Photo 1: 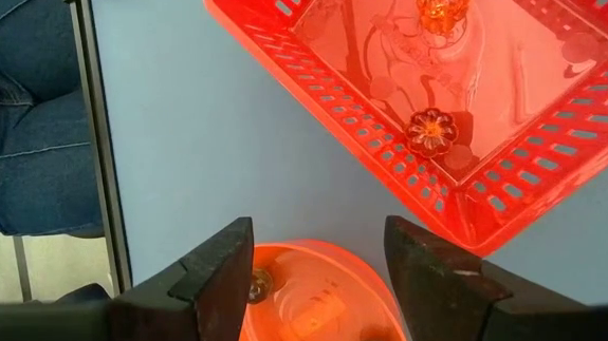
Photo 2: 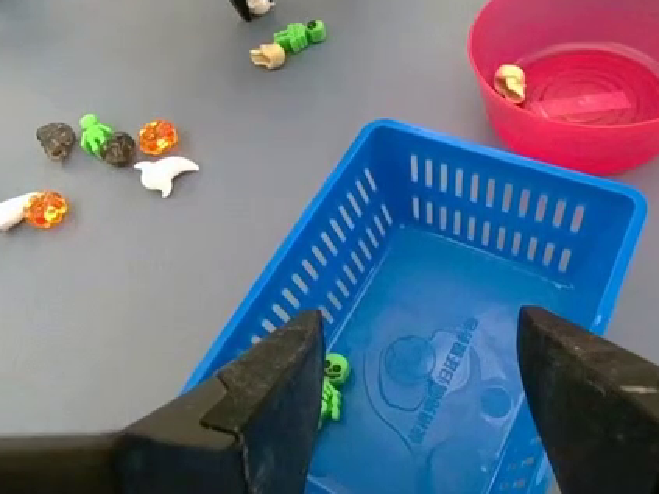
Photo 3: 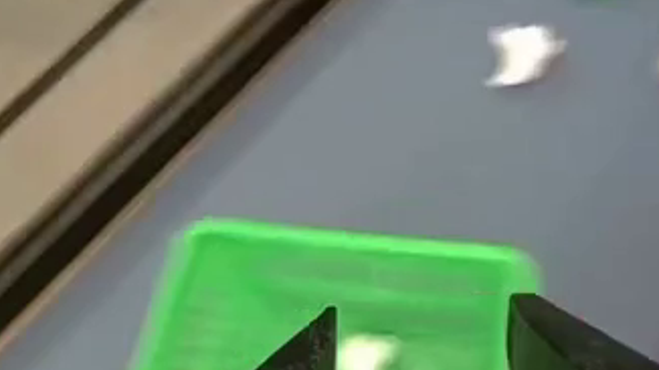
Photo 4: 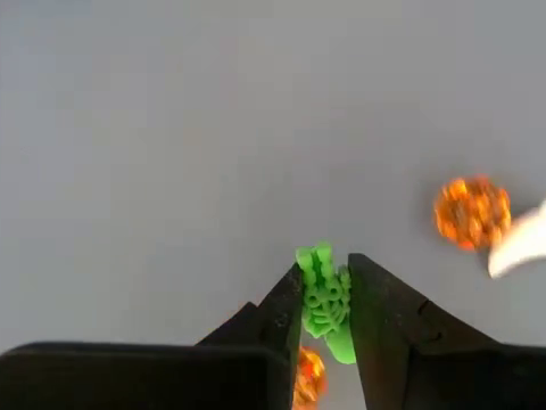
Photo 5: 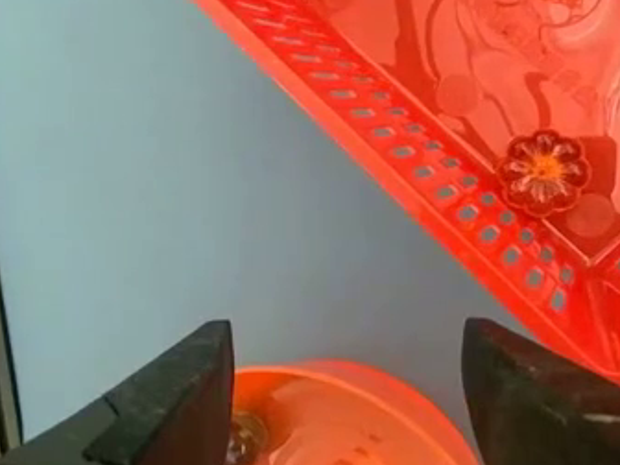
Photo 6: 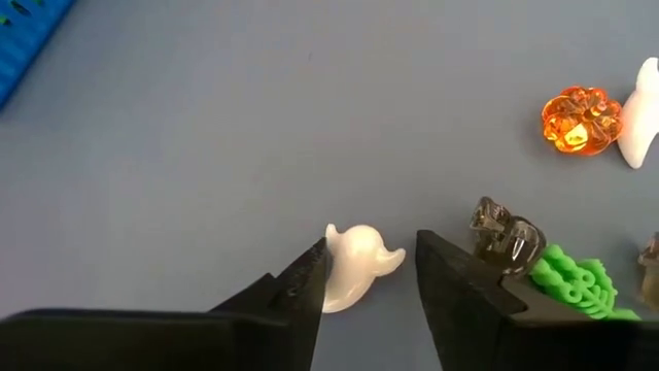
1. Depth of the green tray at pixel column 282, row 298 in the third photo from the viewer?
Depth: 0.241 metres.
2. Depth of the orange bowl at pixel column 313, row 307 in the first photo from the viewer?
Around 0.202 metres.
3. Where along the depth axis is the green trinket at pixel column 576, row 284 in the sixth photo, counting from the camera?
The camera is 0.094 metres from the green trinket at pixel column 576, row 284 in the sixth photo.
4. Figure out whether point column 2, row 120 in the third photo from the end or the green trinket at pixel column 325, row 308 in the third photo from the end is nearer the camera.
the green trinket at pixel column 325, row 308 in the third photo from the end
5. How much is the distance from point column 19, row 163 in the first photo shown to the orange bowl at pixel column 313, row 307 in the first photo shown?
roughly 0.488 metres
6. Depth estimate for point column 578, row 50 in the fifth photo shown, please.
It's about 0.167 metres away.
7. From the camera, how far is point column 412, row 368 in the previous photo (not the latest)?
Approximately 0.192 metres.
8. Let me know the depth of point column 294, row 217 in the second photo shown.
0.274 metres, roughly.
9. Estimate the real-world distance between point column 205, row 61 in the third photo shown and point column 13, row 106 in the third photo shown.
I get 1.600 metres.
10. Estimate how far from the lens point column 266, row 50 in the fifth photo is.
Somewhere near 0.140 metres.
